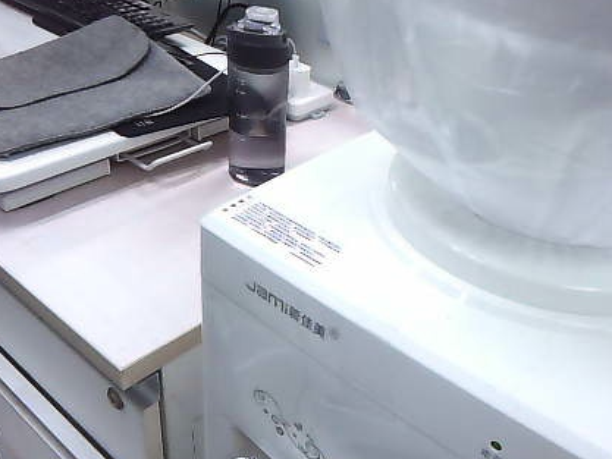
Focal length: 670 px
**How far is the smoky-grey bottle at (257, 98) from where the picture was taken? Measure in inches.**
30.4

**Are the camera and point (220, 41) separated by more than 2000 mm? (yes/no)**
no

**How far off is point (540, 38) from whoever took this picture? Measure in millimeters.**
243

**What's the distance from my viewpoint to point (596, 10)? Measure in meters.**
0.229

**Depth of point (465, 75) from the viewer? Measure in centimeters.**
26.6

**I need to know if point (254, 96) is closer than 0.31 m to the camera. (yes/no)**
no

